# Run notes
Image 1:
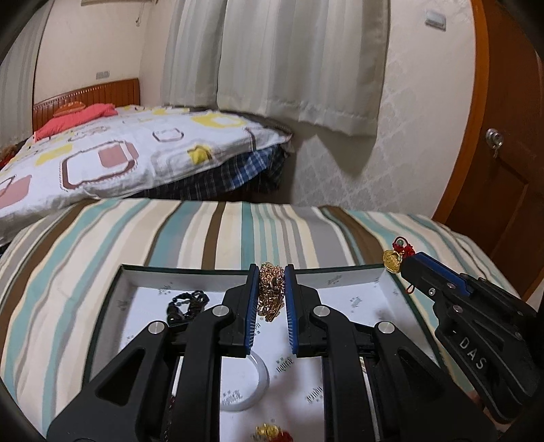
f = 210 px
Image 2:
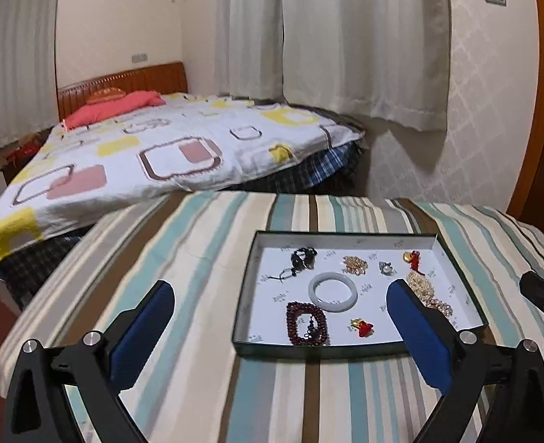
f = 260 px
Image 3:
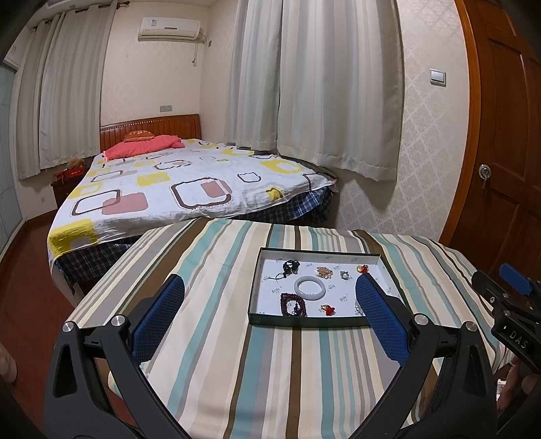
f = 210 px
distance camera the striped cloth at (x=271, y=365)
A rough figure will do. 27 cm
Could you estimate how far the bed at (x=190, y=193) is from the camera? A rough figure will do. 83 cm
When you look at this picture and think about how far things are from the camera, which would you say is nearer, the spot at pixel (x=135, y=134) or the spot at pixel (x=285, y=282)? the spot at pixel (x=285, y=282)
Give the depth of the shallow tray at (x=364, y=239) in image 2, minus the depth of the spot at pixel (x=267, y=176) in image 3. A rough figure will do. -68 cm
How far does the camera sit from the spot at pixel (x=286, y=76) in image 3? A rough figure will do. 114 cm
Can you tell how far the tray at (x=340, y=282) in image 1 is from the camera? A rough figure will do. 24 cm
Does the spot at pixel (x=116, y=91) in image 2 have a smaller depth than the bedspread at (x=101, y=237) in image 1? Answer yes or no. no
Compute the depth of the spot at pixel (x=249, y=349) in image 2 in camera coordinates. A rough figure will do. 26 cm
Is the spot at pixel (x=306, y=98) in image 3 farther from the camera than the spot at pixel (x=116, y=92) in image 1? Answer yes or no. no
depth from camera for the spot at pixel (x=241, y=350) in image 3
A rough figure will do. 29 cm
